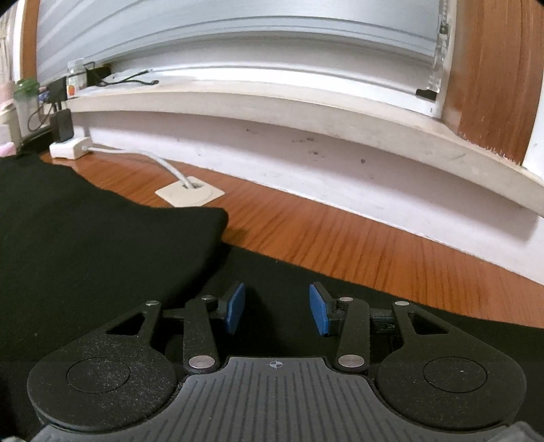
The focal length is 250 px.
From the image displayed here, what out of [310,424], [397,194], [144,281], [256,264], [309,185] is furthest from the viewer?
[309,185]

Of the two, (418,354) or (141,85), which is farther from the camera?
(141,85)

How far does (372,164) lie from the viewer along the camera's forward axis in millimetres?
225

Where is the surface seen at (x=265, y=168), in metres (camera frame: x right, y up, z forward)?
(-0.014, 0.068, 0.283)

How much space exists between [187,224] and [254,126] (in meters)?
0.138

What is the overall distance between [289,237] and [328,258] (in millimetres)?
41

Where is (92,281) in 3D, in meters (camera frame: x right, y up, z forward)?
(-0.136, -0.039, 0.147)

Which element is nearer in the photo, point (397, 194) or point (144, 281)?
point (144, 281)

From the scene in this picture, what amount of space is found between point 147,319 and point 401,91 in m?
0.322

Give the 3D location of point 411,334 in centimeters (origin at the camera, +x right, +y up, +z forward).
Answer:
(4.1, -3.2, 6.5)

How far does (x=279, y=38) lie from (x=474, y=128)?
0.253 meters

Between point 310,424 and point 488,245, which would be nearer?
point 310,424

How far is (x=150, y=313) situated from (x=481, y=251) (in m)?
0.281

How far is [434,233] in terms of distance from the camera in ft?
0.721

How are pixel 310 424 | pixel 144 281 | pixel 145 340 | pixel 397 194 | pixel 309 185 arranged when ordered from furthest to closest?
pixel 309 185, pixel 397 194, pixel 144 281, pixel 145 340, pixel 310 424

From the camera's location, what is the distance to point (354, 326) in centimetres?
7.6

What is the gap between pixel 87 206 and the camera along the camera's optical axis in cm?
20.9

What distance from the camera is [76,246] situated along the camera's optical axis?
16.8cm

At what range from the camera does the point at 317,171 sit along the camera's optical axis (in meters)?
0.256

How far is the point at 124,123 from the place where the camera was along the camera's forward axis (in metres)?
0.364

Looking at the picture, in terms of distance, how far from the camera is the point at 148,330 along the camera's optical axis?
0.067m

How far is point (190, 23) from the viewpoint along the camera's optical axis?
28.1 centimetres

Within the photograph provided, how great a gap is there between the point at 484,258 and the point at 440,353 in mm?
226
